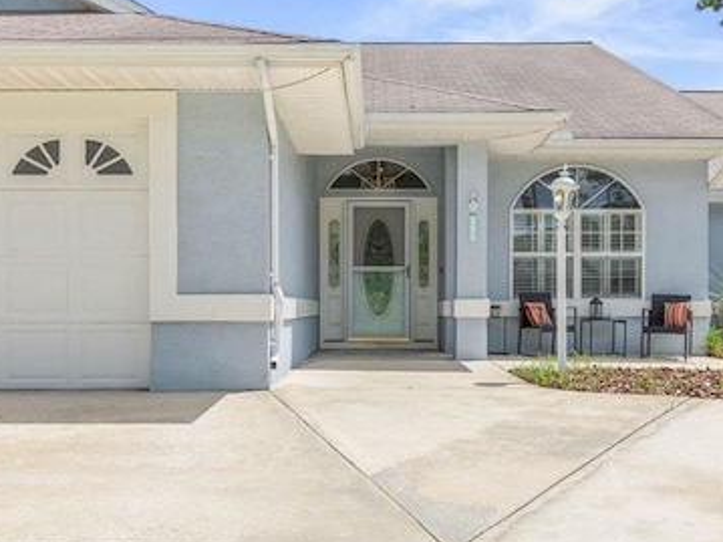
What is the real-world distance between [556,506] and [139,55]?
495cm

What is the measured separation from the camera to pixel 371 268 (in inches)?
479

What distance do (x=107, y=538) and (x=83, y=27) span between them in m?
5.79

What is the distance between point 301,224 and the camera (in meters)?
10.1

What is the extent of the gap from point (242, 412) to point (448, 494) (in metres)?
2.69

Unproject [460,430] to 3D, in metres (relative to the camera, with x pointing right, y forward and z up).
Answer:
(0.71, 5.25, -1.14)

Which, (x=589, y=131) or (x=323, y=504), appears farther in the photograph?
(x=589, y=131)

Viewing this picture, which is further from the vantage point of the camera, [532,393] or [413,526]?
[532,393]

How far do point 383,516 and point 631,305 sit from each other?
8803 mm

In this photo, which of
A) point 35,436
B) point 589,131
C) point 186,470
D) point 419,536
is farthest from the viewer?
point 589,131

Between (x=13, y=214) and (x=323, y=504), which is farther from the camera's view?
(x=13, y=214)

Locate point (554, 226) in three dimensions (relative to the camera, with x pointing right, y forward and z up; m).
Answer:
(2.96, 11.28, 0.67)

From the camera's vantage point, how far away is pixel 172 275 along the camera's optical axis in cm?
705

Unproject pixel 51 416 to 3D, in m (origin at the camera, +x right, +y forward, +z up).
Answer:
(-2.45, 5.84, -1.15)

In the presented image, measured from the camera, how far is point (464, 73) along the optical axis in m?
13.6

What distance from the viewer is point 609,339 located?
11197 mm

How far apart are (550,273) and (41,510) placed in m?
9.08

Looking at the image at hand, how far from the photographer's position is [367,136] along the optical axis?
1011 centimetres

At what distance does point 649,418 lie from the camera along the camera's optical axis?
5.72 metres

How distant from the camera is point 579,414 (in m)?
5.92

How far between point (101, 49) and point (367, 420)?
3771mm

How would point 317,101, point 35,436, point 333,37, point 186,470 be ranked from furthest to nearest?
point 317,101 → point 333,37 → point 35,436 → point 186,470

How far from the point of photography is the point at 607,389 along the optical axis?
23.7ft
